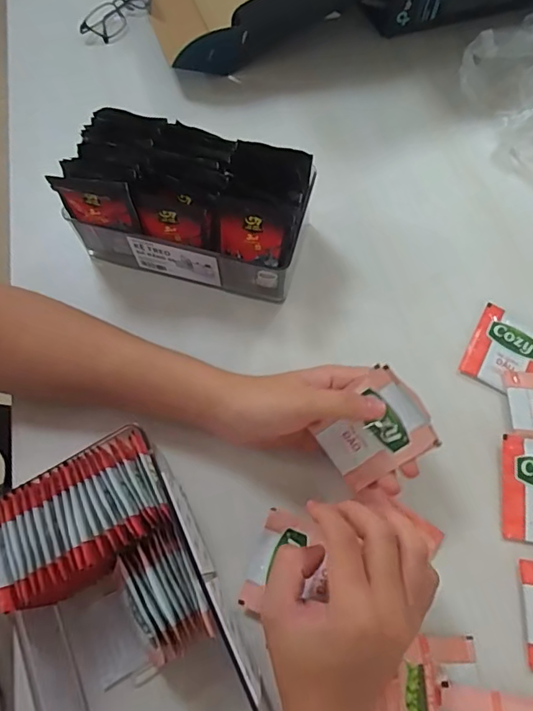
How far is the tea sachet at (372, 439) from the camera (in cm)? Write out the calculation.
Edge pixels: (330, 460), (419, 398)
Physical size ~ 7.9 cm
Apparent size = sqrt((419 - 330)**2 + (460 - 398)**2) = 108 px
Focal length ~ 490 px
Depth = focal length * physical size / apparent size = 490 * 7.9 / 108 = 35.8 cm
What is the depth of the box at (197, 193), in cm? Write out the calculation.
Edge pixels: (46, 177), (298, 241)
Physical size ~ 24.0 cm
Apparent size = sqrt((298 - 46)**2 + (241 - 177)**2) = 260 px
Depth = focal length * physical size / apparent size = 490 * 24.0 / 260 = 45.2 cm
